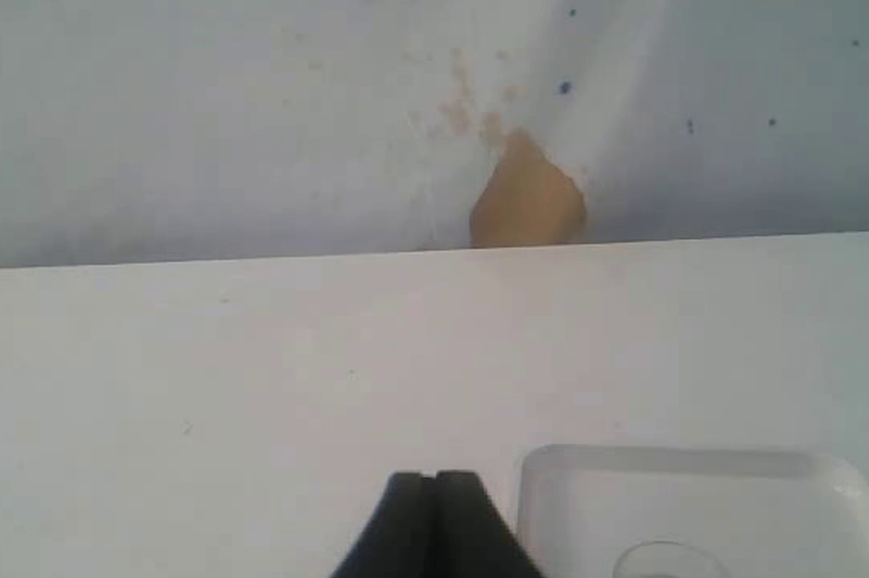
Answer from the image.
Q1. Along the line the hand is pointing, how far ahead of the fingertips does the white tray @ 777,486 lie in centimeters? Roughly is fine. Spell it out.
A1. twenty-five centimetres

Q2. What's the horizontal offset of the white tray @ 777,486 from the tool tip in this view in centimeters? Roughly is fine. Spell it out.
A2. eighteen centimetres to the right

